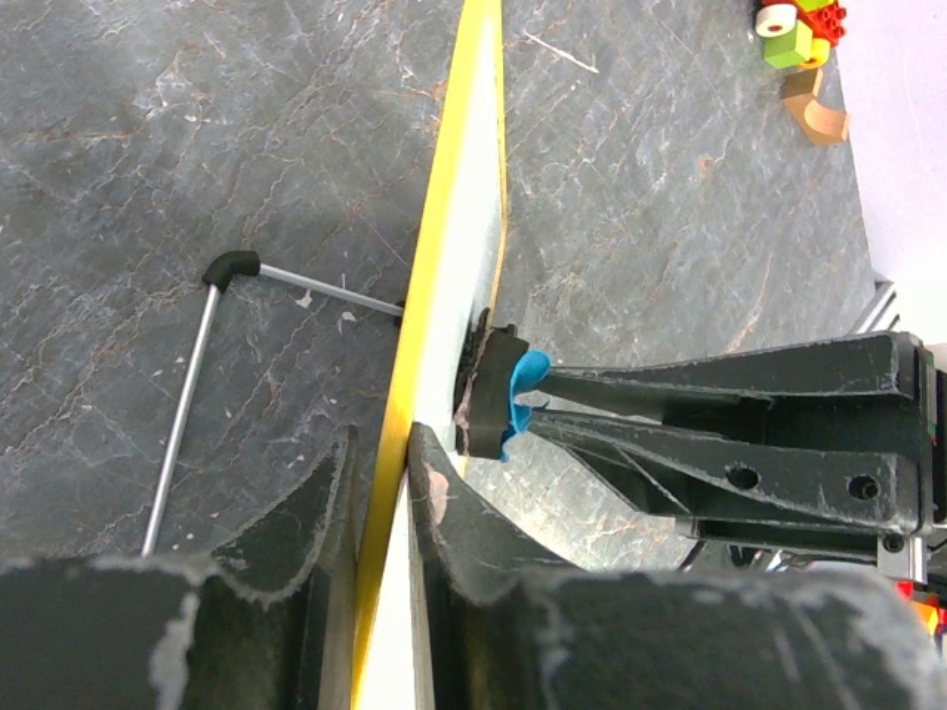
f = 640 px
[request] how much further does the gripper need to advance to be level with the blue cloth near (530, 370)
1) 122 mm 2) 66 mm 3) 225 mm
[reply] 2
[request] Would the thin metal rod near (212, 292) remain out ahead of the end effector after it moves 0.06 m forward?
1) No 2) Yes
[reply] 2
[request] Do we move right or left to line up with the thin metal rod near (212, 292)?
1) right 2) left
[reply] 2
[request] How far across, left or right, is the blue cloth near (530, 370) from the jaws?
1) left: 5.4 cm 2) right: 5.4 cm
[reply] 2
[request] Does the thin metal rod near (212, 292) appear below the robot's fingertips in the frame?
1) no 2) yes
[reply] 1
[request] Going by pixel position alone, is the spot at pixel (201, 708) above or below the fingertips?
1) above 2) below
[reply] 2
